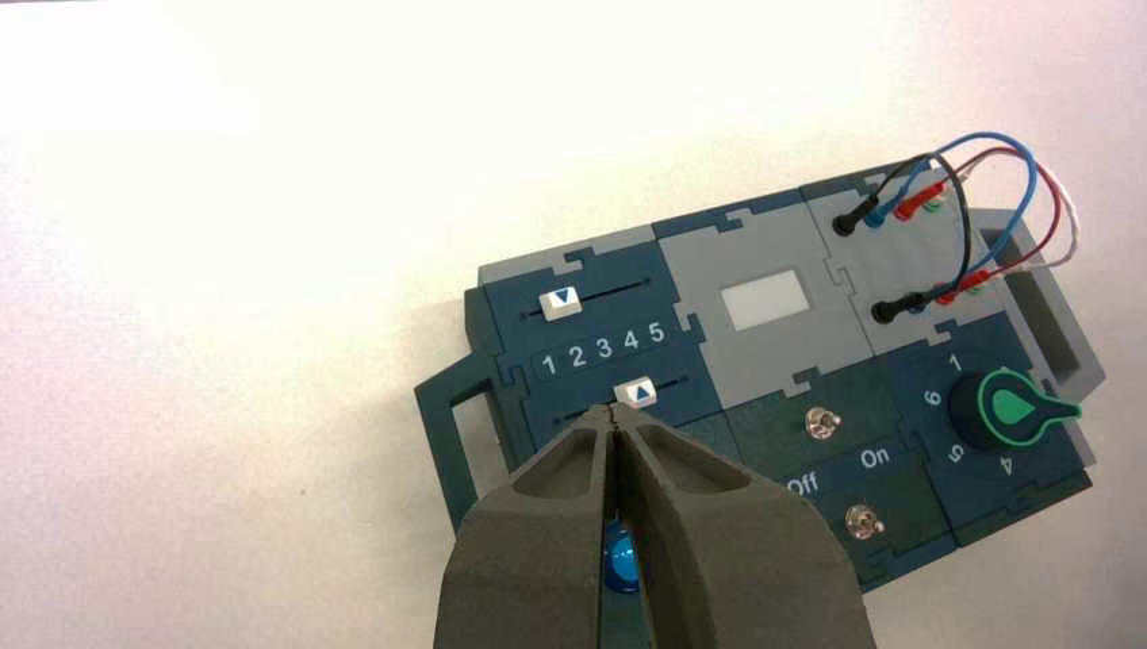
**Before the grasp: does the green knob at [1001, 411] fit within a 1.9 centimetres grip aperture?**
Nope

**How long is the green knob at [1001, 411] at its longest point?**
~7.0 centimetres

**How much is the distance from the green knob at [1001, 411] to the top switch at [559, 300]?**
~25.2 centimetres

